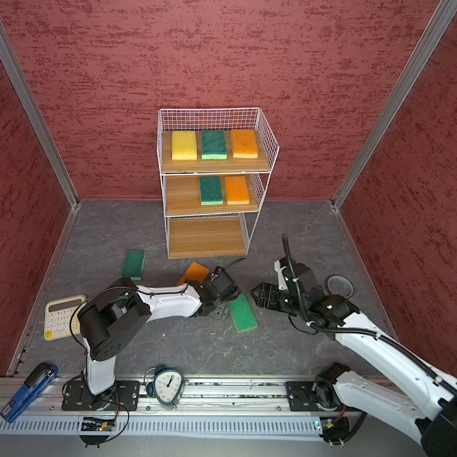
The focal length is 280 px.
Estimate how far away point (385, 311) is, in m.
0.969
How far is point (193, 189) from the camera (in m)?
0.924
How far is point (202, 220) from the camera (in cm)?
115.7
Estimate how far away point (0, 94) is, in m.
0.805
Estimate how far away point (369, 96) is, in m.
0.906
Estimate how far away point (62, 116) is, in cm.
96.6
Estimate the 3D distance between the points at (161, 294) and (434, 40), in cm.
99.9
